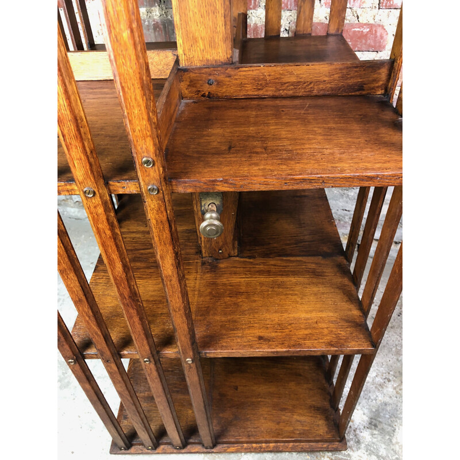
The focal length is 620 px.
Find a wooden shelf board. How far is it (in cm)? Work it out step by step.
Position in the image: (253, 142)
Edges: (58, 147), (401, 142)
Size in the image = √((401 − 58)² + (147 − 142)²) = 343 px
Real size ≈ 49.2 cm
Distance = focal length × real size ÷ size in the image = 620 × 49.2 ÷ 343 = 88.9 cm
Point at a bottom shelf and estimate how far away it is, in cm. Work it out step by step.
Position in the image: (246, 406)
Edges: (121, 406), (338, 413)
Size in the image = √((338 − 121)² + (413 − 406)²) = 217 px
Real size ≈ 46.7 cm
Distance = focal length × real size ÷ size in the image = 620 × 46.7 ÷ 217 = 133.4 cm
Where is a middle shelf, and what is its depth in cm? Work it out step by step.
Position in the image: (247, 286)
Edges: (91, 286), (353, 283)
Size in the image = √((353 − 91)² + (286 − 283)²) = 262 px
Real size ≈ 48.1 cm
Distance = focal length × real size ÷ size in the image = 620 × 48.1 ÷ 262 = 113.8 cm
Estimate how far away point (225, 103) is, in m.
0.972
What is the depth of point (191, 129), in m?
0.925
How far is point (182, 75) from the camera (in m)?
0.959
